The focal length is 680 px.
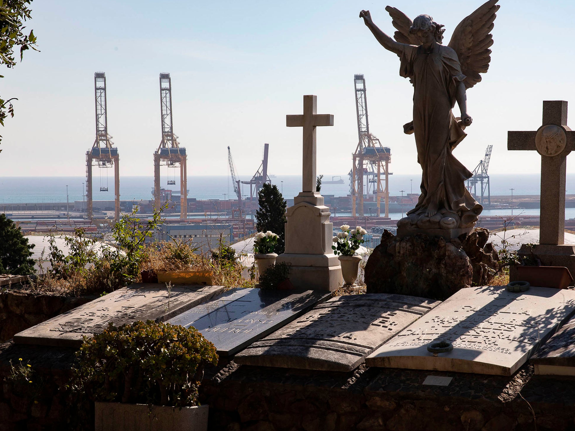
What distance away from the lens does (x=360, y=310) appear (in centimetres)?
634

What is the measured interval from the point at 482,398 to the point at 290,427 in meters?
1.52

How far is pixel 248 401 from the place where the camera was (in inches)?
211

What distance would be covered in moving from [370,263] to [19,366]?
3.70 meters

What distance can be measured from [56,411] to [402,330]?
310 centimetres

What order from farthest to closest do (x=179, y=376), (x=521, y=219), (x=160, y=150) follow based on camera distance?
1. (x=160, y=150)
2. (x=521, y=219)
3. (x=179, y=376)

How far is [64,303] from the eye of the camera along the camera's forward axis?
789 centimetres

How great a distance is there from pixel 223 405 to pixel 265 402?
14.3 inches

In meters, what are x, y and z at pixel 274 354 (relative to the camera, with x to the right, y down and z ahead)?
(-0.10, 1.10, 5.36)

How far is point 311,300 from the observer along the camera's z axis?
7160mm

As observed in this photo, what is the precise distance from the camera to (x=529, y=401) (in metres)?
4.51

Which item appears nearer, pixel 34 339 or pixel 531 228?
pixel 34 339

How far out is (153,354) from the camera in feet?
16.9

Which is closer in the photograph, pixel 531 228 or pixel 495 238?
pixel 531 228

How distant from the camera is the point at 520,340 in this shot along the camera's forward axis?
17.1 feet

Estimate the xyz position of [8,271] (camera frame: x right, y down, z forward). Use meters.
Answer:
(-6.24, 1.25, 15.29)

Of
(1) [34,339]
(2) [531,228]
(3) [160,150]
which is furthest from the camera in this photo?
(3) [160,150]

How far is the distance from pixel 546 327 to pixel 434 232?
2.13 m

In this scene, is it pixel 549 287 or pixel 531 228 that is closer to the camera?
pixel 549 287

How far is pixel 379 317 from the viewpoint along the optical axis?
6.16 metres

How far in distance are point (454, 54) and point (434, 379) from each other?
3945 millimetres

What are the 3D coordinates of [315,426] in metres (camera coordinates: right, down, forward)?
(0.21, 1.62, 5.17)

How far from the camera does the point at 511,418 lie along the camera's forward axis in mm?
4546
